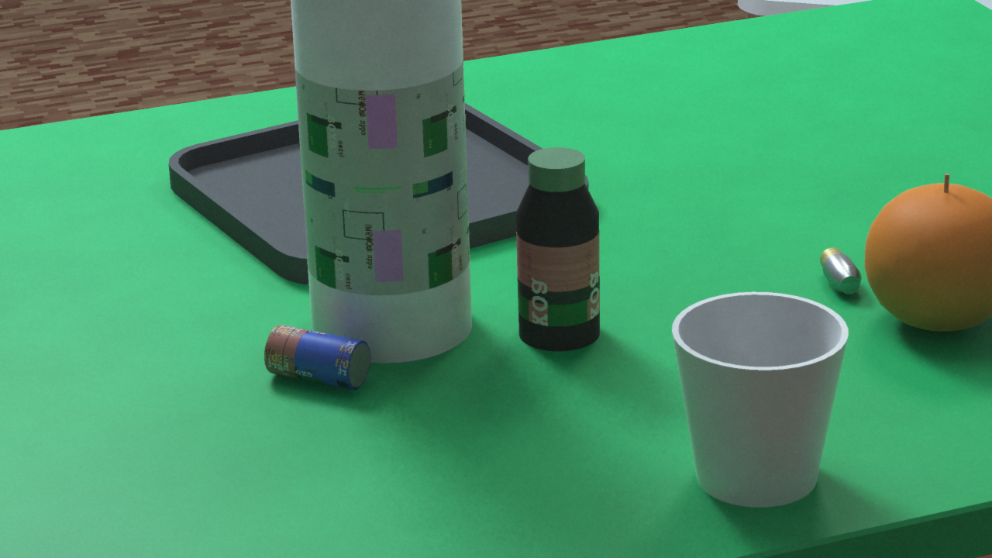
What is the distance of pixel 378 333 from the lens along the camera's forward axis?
51.29 inches

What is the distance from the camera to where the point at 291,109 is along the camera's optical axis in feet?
5.421

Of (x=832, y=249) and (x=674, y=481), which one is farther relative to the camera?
(x=832, y=249)

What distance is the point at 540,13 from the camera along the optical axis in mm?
4038

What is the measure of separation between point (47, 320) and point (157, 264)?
0.290 feet

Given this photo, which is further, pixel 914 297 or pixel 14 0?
pixel 14 0

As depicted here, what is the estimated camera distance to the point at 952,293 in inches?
50.60

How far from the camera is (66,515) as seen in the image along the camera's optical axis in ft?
3.850

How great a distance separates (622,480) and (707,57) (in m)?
0.596

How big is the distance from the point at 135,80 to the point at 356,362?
8.518ft

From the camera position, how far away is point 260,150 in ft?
5.171

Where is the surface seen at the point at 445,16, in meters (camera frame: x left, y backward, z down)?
(0.026, -1.247, -0.133)

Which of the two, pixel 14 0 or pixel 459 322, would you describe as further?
pixel 14 0

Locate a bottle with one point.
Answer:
[558, 254]

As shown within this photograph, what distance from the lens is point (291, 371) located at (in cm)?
128.5

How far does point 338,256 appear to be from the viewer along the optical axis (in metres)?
1.291

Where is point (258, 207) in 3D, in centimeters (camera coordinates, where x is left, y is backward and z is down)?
(14.5, -149.6, -4.4)

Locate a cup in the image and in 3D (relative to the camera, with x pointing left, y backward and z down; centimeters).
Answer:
(759, 408), at (-12.1, -113.1, 5.9)

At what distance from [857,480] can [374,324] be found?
0.275 meters
